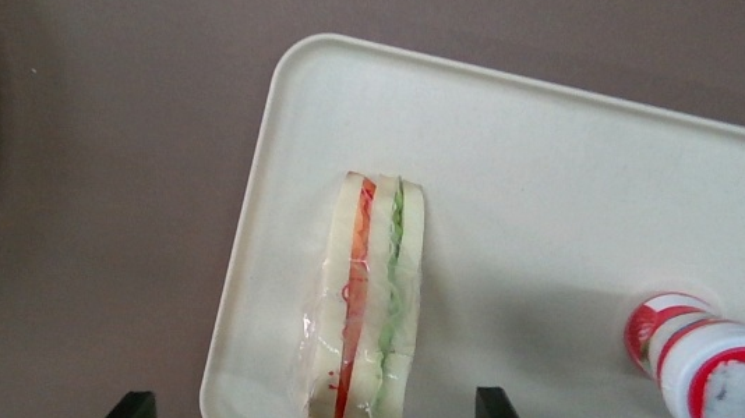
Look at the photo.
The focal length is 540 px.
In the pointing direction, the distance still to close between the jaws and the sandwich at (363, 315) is 8.1cm.
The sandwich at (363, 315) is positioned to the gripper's right.
